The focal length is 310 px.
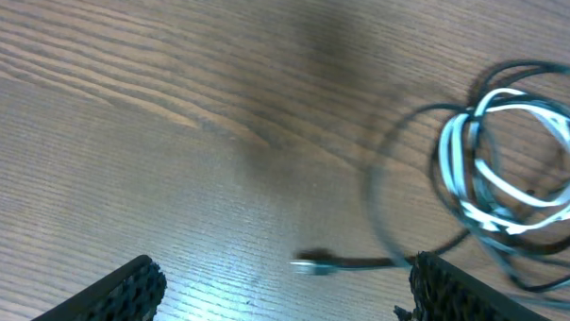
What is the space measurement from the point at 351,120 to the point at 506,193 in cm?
15.0

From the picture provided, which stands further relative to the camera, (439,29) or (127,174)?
(439,29)

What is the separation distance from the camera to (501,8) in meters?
0.28

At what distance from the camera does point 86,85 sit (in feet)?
0.83

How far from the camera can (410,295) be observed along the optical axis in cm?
25.0

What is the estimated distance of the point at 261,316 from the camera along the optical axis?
0.24m

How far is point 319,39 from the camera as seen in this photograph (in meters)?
0.27

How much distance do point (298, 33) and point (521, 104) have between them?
21.1cm

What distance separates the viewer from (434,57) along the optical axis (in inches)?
10.85

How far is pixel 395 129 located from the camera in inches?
10.44

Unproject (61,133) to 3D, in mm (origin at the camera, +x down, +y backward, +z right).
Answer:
(-22, -248, -182)

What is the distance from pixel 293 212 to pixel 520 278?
0.20 meters

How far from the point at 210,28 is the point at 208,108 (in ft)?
0.23

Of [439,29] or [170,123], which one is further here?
[439,29]

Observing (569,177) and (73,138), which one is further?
(569,177)

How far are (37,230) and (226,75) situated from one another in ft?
0.64

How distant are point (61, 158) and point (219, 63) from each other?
5.88 inches

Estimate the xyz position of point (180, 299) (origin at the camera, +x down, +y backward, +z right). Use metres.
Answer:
(0.110, -0.239, -0.082)

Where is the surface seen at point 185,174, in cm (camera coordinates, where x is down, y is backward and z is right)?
(1.1, -25.0, -8.1)

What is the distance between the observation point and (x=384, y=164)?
261 mm

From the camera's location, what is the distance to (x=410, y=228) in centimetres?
25.6
